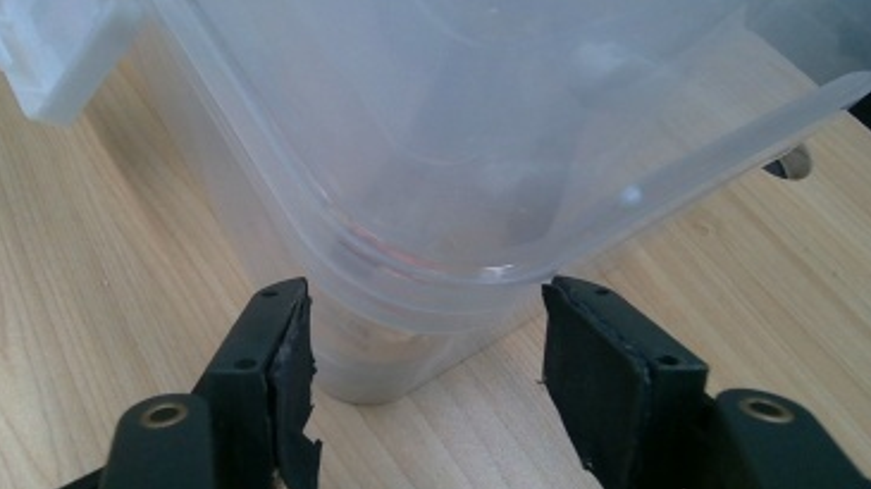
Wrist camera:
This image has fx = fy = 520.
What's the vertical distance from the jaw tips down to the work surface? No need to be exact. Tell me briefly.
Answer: I'd estimate 9 cm.
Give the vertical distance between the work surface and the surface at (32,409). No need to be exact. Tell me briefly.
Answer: It's 0 cm up.
